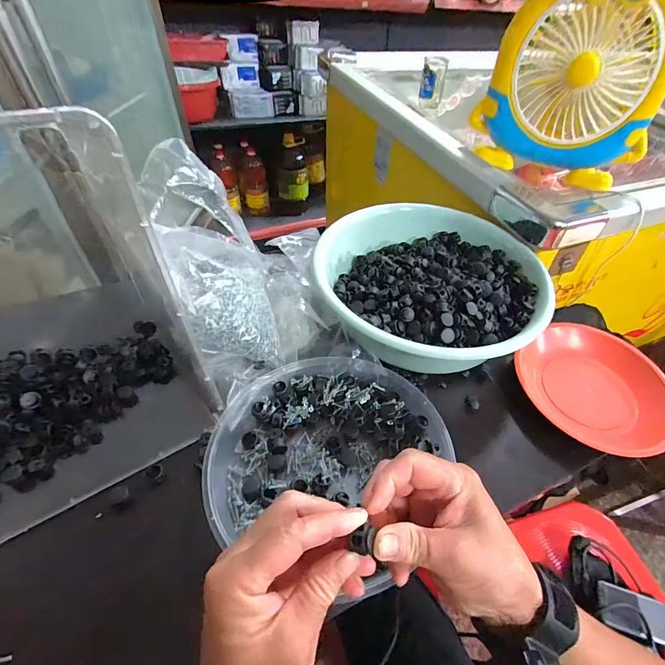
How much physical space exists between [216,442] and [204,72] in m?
1.585

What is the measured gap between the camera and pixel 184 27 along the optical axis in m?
1.440

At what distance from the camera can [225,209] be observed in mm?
432

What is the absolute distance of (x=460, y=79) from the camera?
171.4 centimetres

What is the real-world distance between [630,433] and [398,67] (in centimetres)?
107.5

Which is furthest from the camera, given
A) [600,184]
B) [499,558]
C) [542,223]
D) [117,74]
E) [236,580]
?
[117,74]

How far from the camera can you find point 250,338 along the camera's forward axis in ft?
1.408

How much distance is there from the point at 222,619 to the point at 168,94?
141.0 cm

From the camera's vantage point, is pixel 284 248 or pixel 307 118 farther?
pixel 307 118

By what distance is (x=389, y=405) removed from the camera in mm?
412

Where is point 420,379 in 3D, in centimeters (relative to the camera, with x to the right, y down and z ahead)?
(11.5, 6.2, 47.2)

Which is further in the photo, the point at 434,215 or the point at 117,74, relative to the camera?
the point at 117,74

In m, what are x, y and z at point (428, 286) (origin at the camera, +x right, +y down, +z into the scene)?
(0.123, -0.057, 0.462)

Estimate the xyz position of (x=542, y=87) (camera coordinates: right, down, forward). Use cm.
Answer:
(31.7, -36.5, 54.0)

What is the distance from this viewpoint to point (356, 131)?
1.160 m

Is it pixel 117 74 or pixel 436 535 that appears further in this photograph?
pixel 117 74

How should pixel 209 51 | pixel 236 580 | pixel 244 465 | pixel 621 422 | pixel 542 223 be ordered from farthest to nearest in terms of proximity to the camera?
pixel 209 51 > pixel 542 223 > pixel 621 422 > pixel 244 465 > pixel 236 580

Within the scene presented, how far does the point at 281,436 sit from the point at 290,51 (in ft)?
5.895

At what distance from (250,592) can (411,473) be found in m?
0.109

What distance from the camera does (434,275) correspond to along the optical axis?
0.477 metres

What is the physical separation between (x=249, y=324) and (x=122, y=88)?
1139 millimetres

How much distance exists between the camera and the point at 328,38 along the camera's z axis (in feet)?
6.001

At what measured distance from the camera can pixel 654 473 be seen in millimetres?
1106
